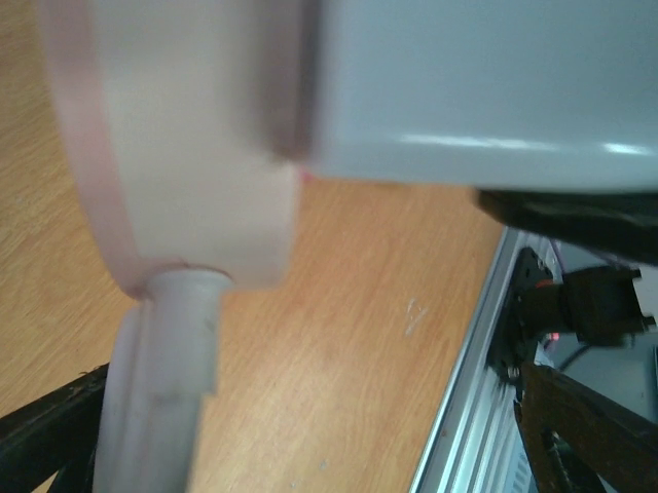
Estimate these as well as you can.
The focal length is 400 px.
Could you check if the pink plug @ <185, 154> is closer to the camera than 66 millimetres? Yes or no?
Yes

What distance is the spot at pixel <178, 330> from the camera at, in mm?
61 millimetres

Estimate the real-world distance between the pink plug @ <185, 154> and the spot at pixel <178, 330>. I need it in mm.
28 millimetres

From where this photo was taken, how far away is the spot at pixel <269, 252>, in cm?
6.4 centimetres

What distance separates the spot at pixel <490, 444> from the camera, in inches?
17.5 inches

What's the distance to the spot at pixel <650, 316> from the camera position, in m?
0.393 metres

